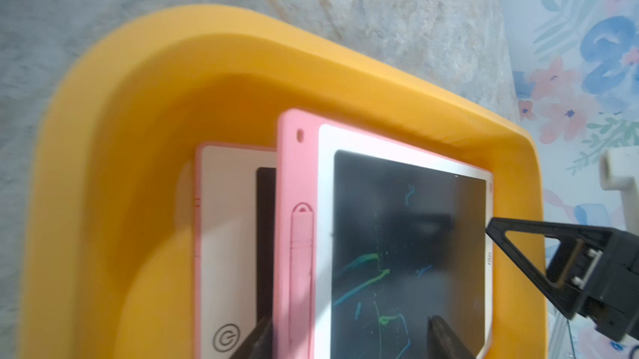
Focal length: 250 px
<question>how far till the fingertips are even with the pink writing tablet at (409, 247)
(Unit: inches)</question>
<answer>Roughly 2.2 in</answer>
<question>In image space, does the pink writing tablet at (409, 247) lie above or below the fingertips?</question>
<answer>Above</answer>
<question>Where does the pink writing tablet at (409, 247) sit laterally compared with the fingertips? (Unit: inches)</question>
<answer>Right: 1.3 in</answer>
